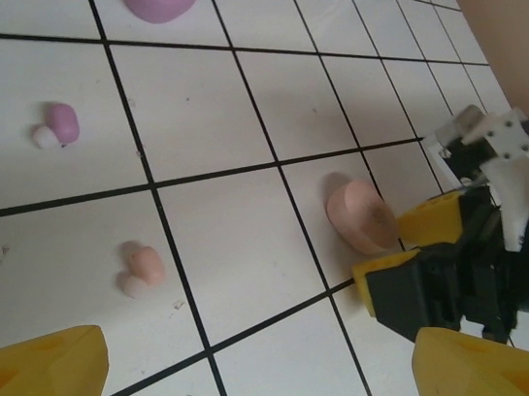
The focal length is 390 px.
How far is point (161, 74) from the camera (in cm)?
25.7
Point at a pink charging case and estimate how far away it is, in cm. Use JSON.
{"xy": [363, 218], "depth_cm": 29.0}
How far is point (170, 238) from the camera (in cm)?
22.2
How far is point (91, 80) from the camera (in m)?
0.229
